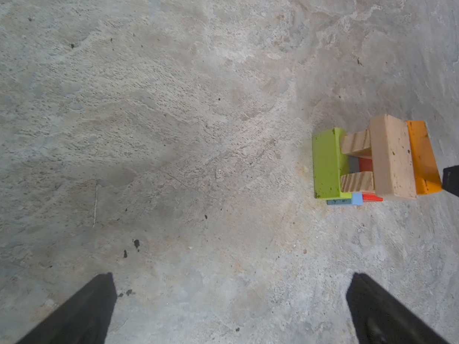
- How far does the green block sit to either side of the jaws? Answer in cm.
= right 9.3
- Measured only along the gripper's pointing direction, how far away from the fingertips is the green block? Answer in cm.
= 13.7
